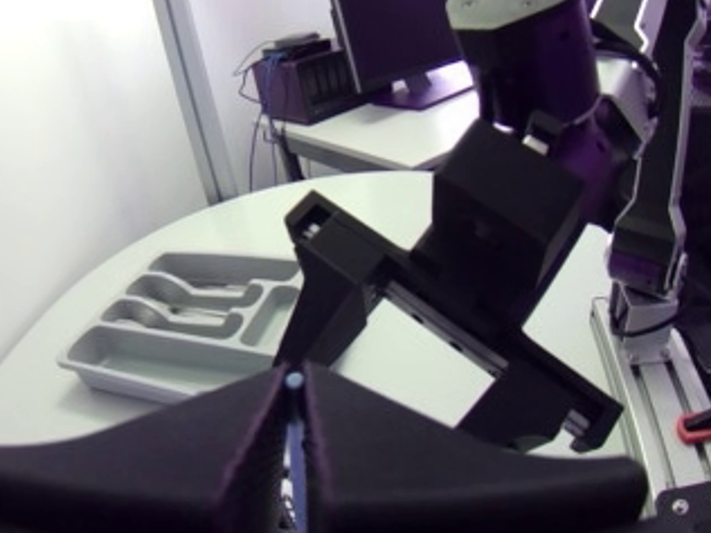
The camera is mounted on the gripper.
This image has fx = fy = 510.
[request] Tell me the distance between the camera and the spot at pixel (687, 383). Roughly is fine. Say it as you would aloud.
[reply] forty-three centimetres
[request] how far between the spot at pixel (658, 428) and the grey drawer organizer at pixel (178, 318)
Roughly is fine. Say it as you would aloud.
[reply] sixty-one centimetres
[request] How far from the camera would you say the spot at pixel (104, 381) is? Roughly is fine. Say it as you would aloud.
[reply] fifty-eight centimetres
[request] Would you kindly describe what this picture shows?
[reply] A robot arm with a black gripper reaches over a rounded white table holding a grey compartment tray, with another gripper's dark jaws in the foreground.
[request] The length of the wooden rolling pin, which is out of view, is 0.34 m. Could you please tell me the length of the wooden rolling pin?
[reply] 0.34 m
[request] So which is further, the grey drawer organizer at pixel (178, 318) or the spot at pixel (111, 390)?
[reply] the grey drawer organizer at pixel (178, 318)
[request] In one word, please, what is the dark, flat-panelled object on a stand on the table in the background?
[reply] Monitor
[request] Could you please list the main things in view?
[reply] Robot arm, grippers, grey tray, tables, monitor
